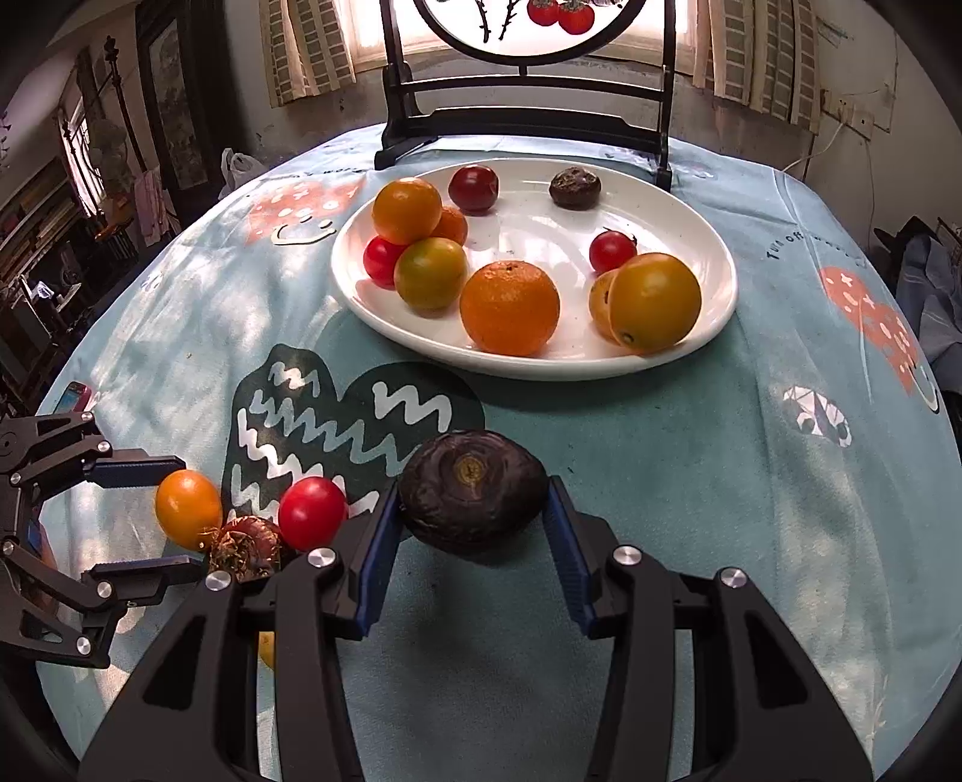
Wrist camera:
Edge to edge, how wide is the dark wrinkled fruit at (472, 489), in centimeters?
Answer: It measures about 4.5 centimeters.
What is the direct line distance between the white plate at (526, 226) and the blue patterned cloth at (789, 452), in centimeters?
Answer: 22.9 centimeters or so.
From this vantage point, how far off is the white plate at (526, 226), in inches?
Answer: 10.1 inches, roughly.
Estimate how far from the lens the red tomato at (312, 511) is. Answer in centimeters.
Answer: I'd say 12.1 centimeters.
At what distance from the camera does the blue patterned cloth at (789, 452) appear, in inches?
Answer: It's 4.8 inches away.
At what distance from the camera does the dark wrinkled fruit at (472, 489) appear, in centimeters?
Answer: Depth: 10.7 centimeters.
